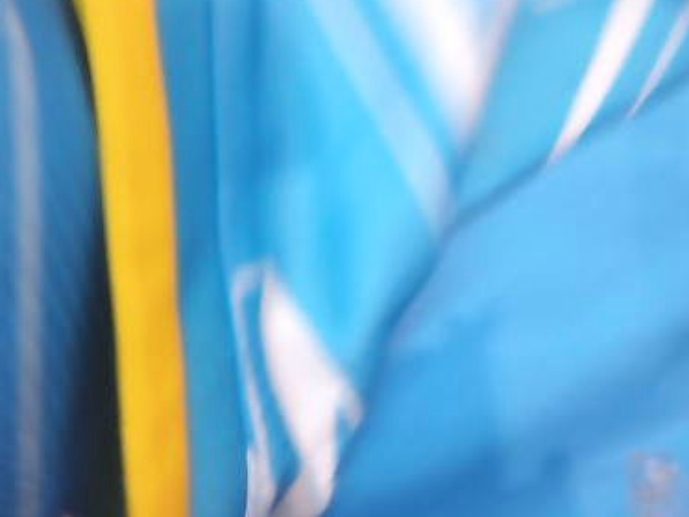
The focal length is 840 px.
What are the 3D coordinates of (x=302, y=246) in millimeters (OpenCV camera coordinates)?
(-8, -2, 159)

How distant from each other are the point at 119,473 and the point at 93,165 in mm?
51

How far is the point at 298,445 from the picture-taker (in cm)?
15.7

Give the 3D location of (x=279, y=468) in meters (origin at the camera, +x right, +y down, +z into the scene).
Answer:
(-0.012, 0.038, 0.156)

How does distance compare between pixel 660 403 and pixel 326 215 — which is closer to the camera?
pixel 326 215

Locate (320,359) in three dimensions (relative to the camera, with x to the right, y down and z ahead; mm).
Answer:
(-4, 19, 158)

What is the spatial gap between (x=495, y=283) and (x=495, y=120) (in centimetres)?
3.5

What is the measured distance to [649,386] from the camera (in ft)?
0.637

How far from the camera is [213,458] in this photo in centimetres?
14.7

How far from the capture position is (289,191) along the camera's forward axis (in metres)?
0.159

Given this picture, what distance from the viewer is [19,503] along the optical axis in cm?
13.8

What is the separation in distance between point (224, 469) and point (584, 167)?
0.341 feet

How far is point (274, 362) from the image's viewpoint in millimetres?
156

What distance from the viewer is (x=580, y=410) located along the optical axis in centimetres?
18.6

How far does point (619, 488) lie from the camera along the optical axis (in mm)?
188

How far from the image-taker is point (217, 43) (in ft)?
0.504

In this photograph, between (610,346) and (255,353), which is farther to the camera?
(610,346)

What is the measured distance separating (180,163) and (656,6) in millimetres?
126

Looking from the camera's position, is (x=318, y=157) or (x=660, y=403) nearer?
(x=318, y=157)

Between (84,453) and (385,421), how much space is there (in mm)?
56
